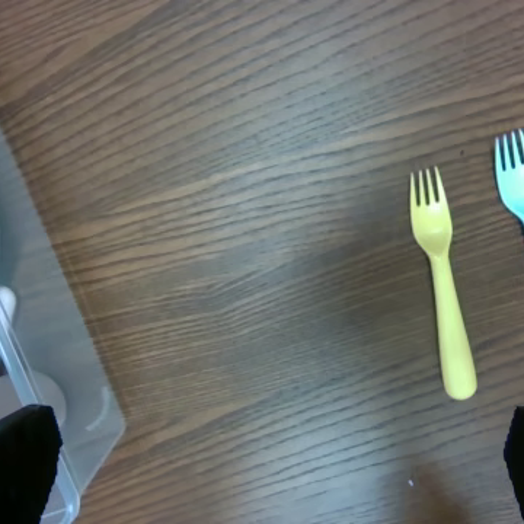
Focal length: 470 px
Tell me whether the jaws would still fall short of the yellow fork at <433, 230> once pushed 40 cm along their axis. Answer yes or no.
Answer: no
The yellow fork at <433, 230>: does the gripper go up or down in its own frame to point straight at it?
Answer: down
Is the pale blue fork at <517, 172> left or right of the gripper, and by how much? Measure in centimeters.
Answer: right by 15.2 cm
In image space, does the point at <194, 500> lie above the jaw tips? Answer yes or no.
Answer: no
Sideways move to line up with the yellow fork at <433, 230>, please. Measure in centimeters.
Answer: right by 10.2 cm
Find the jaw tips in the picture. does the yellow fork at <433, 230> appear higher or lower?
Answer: higher
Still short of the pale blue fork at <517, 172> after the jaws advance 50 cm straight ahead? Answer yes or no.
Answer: no
